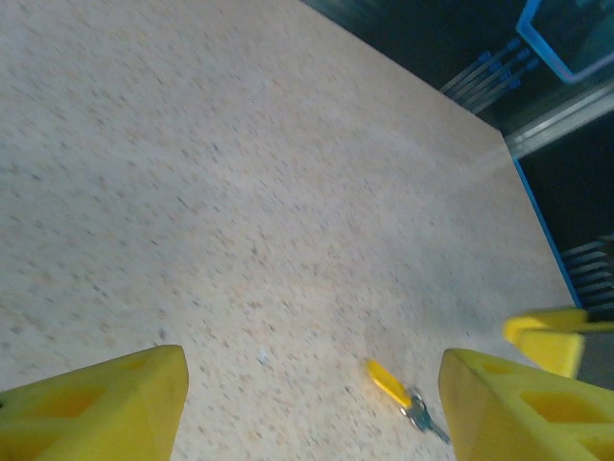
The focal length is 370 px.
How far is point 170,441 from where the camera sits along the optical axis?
0.09 m

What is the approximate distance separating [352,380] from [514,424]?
223 millimetres

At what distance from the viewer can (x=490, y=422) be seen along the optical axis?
68mm

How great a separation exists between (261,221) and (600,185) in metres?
0.72

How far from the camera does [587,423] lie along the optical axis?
60 millimetres

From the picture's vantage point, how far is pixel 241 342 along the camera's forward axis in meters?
0.23

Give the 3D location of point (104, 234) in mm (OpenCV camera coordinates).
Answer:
(-112, 3, 204)

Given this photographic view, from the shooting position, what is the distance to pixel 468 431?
0.08m

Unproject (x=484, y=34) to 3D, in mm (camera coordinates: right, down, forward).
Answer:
(267, -293, 554)

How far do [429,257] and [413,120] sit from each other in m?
0.22

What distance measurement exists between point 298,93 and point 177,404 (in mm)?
340

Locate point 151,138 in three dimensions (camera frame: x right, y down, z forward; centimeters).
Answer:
(-10.4, -6.1, 24.7)

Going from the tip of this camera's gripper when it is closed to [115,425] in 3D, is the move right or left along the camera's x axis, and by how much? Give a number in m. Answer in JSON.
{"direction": "left", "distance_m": 0.034}

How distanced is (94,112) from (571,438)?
10.45 inches

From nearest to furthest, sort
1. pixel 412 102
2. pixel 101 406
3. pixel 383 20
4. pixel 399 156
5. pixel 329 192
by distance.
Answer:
pixel 101 406 → pixel 329 192 → pixel 399 156 → pixel 383 20 → pixel 412 102

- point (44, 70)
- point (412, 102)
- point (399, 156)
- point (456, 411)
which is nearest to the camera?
point (456, 411)

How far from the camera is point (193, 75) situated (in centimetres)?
29.5

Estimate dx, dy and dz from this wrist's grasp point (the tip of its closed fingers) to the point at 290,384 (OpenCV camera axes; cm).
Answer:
(-1.2, 6.4, 14.5)

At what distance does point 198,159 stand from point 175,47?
0.342ft

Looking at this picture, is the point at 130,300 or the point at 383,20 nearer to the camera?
the point at 130,300

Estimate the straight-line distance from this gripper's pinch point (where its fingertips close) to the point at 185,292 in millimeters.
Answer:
146

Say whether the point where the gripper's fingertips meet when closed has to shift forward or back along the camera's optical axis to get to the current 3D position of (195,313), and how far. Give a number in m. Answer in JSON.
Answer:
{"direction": "forward", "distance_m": 0.125}

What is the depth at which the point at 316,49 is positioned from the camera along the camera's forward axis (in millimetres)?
435

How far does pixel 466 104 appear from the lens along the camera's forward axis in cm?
69.0

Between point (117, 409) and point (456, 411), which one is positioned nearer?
point (117, 409)

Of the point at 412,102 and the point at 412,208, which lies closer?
the point at 412,208

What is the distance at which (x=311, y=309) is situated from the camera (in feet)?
0.90
